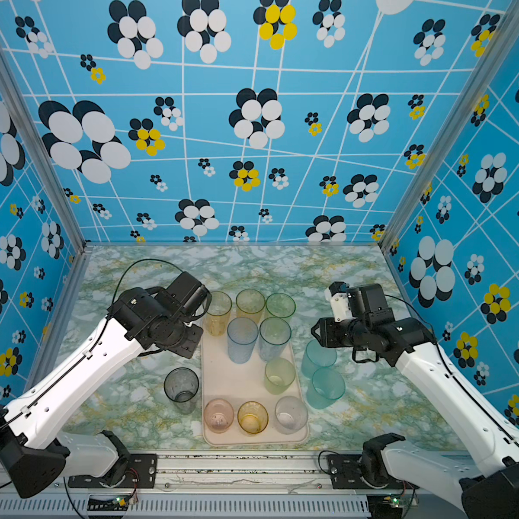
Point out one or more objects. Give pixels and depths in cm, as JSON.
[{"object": "olive clear small glass", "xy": [253, 418], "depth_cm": 82.5}, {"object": "frosted white glass", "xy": [290, 416], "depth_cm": 82.5}, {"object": "frosted pink glass", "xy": [219, 414], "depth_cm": 82.8}, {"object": "teal clear glass", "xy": [275, 331], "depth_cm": 87.0}, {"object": "teal glass", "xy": [329, 387], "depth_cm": 81.5}, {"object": "dark grey clear glass", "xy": [182, 392], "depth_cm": 86.7}]
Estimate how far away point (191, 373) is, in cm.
76.5
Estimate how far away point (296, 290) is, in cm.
109.3
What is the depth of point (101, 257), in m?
1.192
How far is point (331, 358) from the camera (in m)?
0.817
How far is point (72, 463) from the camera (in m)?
0.521
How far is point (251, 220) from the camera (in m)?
1.207
